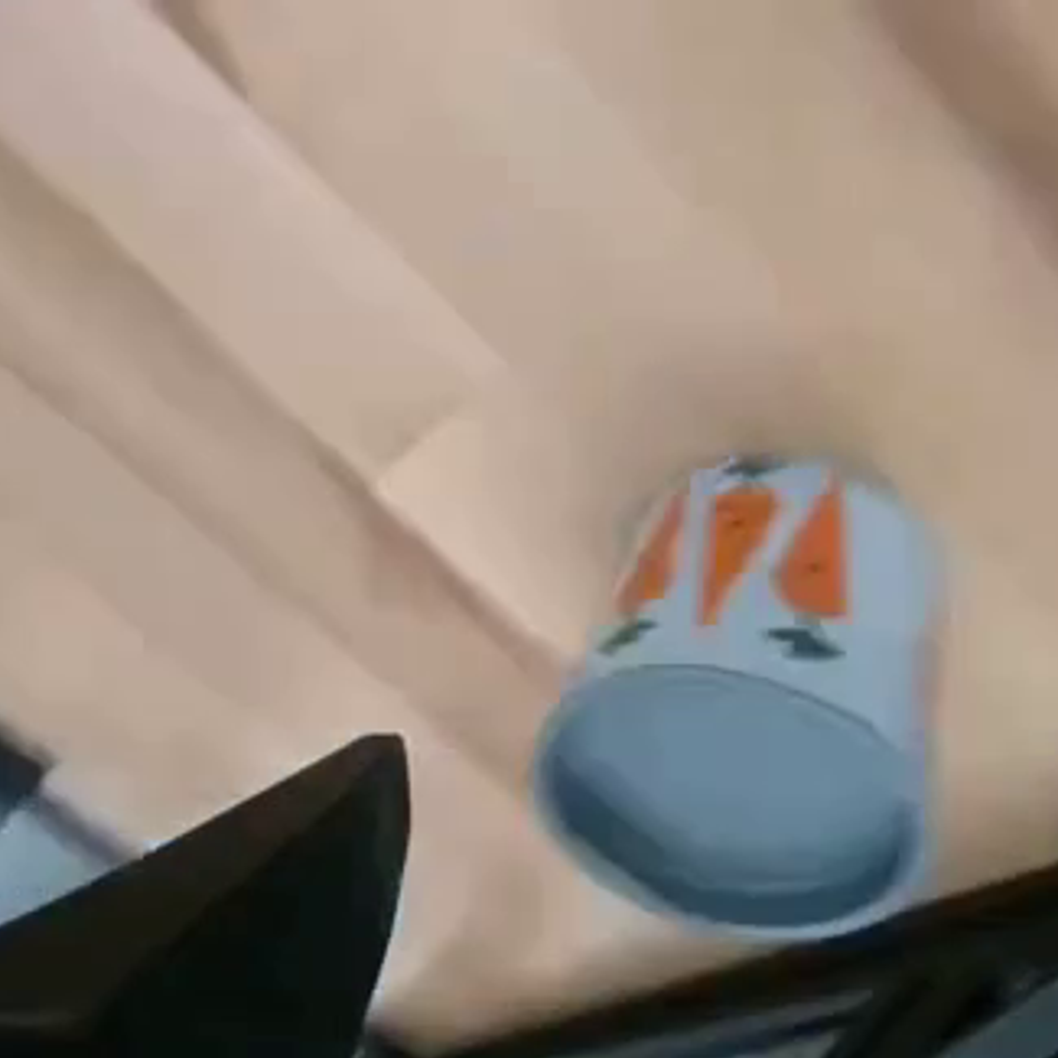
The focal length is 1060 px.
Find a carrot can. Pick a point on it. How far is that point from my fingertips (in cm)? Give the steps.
Where the fingertips would meet: at (759, 773), depth ≈ 10.9 cm
Carrot can: at (734, 763), depth ≈ 16.5 cm
Forward = object depth - fingertip depth = 16.5 - 10.9 = 5.6 cm
Right of the fingertips ≈ 0.1 cm
Down from the fingertips ≈ 0.8 cm
Distance = √(forward² + right² + down²) = √(5.6² + 0.1² + 0.8²) = 5.7 cm
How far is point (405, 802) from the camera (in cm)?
10.4
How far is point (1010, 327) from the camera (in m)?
0.163
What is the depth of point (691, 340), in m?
0.177
